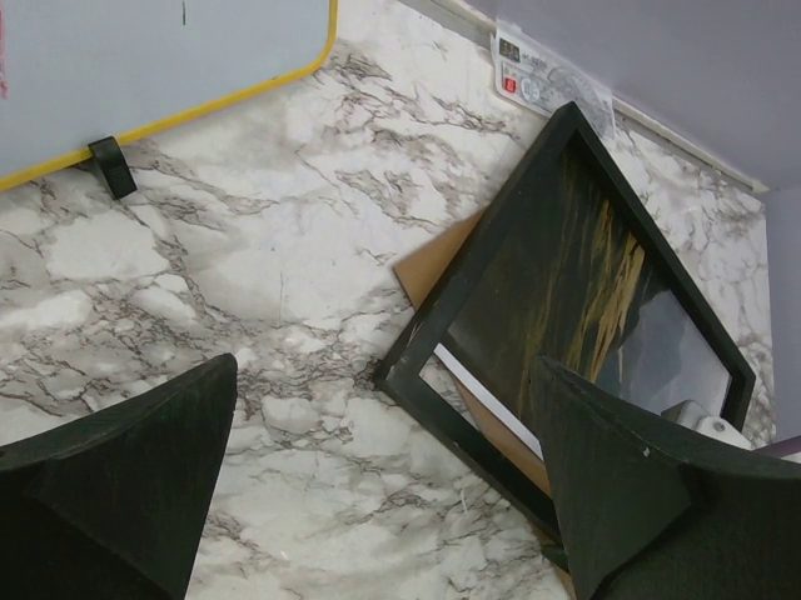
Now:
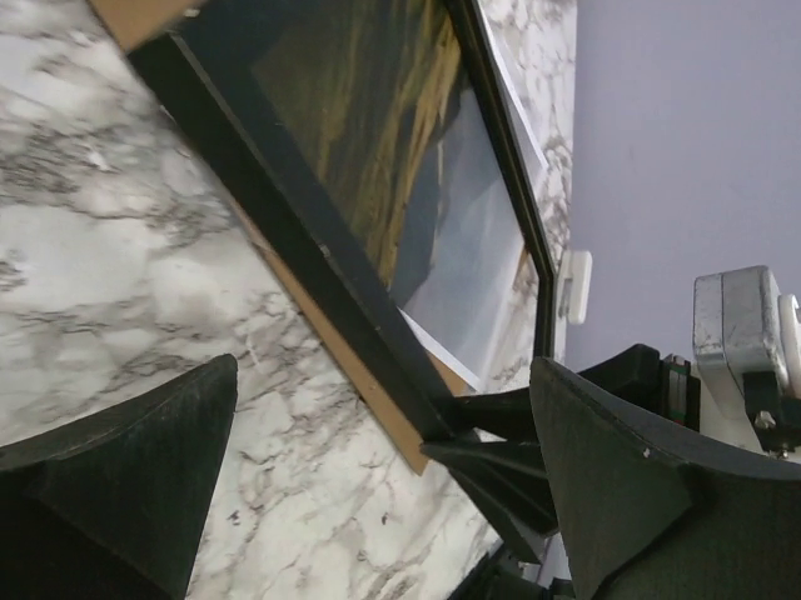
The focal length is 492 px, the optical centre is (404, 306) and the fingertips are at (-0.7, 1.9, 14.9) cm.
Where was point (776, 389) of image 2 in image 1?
out of view
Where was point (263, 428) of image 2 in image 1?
[464, 563]
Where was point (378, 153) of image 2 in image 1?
[566, 360]
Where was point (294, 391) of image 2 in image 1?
[489, 539]
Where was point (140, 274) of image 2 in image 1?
[405, 440]
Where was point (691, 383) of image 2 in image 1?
out of view
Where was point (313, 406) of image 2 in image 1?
[502, 555]
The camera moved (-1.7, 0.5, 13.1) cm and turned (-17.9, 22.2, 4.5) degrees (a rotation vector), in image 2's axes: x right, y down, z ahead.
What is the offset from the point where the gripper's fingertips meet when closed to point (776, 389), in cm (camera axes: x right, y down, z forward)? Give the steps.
Same point in image 1: out of view, so can't triangulate
Depth by eye ~ 14.7 cm
Right of the camera ~ 11.3 cm
Down from the camera ~ 2.5 cm
From the fingertips = (right, down, depth) - fingertips = (11.3, 2.5, 14.7) - (-0.7, 1.9, 14.9) = (12.0, 0.6, -0.2) cm
If I closed now, would that point be between the fingertips? no
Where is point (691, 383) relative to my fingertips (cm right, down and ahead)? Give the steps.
Same point in image 1: out of view, so can't triangulate
Depth by eye ~ 20.9 cm
Right of the camera = (x - centre x) * depth / focal length = (691 - 404) * 20.9 / 492 = 12.2 cm
Down from the camera = (y - centre y) * depth / focal length = (383 - 306) * 20.9 / 492 = 3.3 cm
From the fingertips = (right, down, depth) - fingertips = (12.2, 3.3, 20.9) - (-0.7, 1.9, 14.9) = (12.9, 1.4, 6.0) cm
If I closed now, would that point be between the fingertips? no
